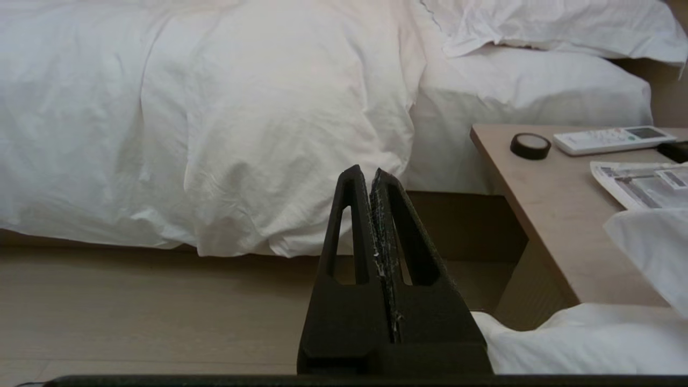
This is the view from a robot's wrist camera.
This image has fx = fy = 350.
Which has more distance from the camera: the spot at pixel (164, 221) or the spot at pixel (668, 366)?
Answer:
The spot at pixel (164, 221).
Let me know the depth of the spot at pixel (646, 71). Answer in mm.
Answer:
~740 mm.
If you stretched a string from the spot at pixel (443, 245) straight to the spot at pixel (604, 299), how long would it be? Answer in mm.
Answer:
~672 mm.
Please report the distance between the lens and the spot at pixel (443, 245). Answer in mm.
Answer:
~992 mm.
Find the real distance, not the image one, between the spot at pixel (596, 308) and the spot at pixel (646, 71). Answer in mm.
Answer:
~700 mm.
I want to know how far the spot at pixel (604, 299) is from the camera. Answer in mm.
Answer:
~323 mm.
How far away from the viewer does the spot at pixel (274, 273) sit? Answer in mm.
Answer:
~943 mm.
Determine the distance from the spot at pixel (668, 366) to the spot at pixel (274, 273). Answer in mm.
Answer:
~828 mm.
